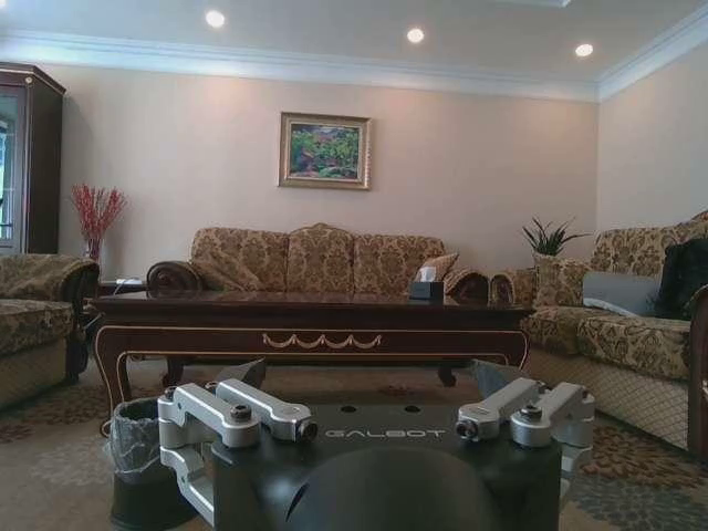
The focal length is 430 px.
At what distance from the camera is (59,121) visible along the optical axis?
348.6cm

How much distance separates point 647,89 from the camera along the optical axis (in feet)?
11.538

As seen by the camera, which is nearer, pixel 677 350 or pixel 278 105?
pixel 677 350

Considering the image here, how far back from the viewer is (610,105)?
393.2 cm

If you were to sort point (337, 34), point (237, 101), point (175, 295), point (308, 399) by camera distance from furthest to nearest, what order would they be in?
point (237, 101) > point (337, 34) > point (308, 399) > point (175, 295)

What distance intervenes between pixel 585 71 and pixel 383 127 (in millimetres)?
1940

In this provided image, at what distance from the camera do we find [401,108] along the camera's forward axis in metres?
3.864

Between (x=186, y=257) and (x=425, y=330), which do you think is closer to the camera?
(x=425, y=330)

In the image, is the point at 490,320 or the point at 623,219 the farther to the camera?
the point at 623,219

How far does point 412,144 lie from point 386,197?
1.753 ft

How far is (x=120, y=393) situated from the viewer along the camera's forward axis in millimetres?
1575

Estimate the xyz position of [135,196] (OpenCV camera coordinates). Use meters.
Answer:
(-1.787, -0.605, 3.617)

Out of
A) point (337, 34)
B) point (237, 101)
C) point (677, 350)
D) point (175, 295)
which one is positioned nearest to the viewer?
point (677, 350)

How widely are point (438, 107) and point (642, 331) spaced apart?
285.1cm

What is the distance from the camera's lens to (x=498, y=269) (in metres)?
3.854

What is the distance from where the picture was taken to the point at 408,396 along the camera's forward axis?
2160 millimetres

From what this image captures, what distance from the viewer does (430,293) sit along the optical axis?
2.027 meters

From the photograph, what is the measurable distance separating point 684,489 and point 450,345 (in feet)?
2.692

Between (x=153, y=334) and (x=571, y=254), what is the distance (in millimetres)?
3605

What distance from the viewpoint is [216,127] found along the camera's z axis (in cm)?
369.3

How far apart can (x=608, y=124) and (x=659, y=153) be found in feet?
2.287

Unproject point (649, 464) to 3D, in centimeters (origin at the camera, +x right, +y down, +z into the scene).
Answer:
(102.7, 66.8, 146.2)

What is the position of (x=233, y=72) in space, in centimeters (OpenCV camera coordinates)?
(-98.7, -169.0, 371.3)
